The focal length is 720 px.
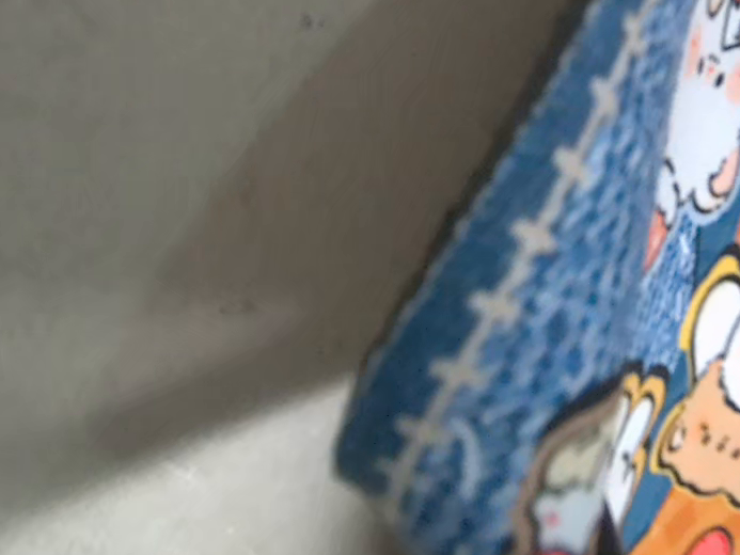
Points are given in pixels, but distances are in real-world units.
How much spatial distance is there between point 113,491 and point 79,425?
1.1cm

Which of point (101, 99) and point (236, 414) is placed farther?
point (236, 414)

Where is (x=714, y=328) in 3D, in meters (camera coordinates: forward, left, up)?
(0.131, -0.065, -0.010)

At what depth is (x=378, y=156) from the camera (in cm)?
10.3

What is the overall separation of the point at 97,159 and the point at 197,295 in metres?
0.021

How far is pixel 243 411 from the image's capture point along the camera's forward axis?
11.8 cm

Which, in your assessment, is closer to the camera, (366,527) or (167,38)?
(167,38)

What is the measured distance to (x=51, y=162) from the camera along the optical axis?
0.096 meters

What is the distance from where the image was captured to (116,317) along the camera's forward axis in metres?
0.107

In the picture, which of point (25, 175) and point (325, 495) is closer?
point (25, 175)

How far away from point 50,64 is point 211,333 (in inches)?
1.51

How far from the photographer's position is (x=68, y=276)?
103 mm

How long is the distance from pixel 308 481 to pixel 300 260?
0.117ft

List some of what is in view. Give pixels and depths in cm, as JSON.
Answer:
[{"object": "blue cartoon coaster", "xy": [739, 213], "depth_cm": 12.1}]

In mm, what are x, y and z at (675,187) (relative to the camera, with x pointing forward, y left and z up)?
(110, -50, 13)

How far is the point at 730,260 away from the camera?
12.5 cm

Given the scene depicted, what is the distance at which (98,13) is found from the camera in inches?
3.50

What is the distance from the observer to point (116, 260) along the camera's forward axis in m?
0.103
